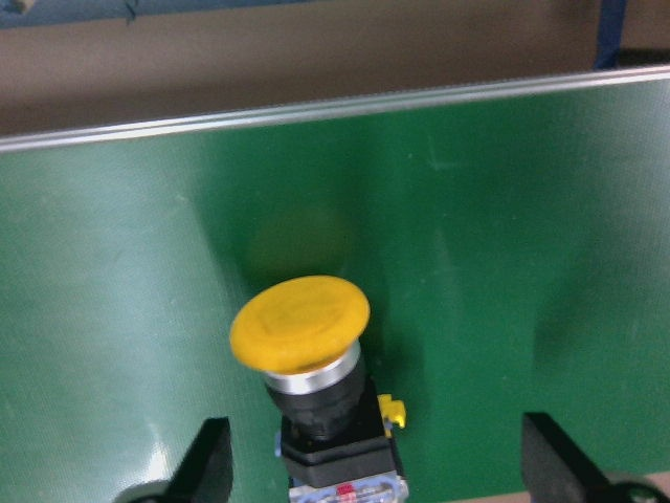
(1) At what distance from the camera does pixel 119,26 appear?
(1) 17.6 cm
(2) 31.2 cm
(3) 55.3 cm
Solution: (1) 17.6 cm
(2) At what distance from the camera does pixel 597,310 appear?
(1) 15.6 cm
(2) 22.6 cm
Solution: (1) 15.6 cm
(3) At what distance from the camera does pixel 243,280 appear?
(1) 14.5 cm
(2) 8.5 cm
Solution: (1) 14.5 cm
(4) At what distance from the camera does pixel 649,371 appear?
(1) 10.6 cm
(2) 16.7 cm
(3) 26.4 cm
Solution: (2) 16.7 cm
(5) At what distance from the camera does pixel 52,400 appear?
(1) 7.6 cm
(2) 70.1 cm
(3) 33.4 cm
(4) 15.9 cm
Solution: (4) 15.9 cm
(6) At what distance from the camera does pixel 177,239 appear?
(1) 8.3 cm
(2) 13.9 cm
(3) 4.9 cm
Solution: (2) 13.9 cm
